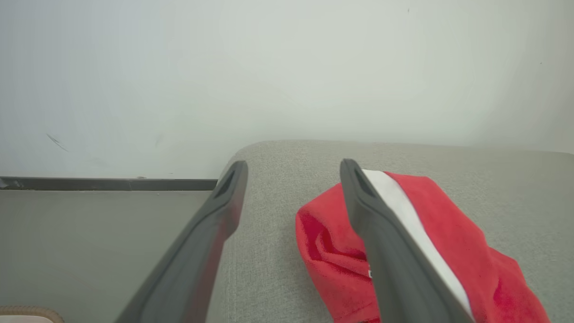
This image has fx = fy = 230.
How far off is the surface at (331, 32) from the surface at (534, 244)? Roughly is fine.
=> ~53 cm
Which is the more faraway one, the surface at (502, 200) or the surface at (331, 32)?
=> The surface at (331, 32) is further.
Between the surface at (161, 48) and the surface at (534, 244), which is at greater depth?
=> Farther: the surface at (161, 48)
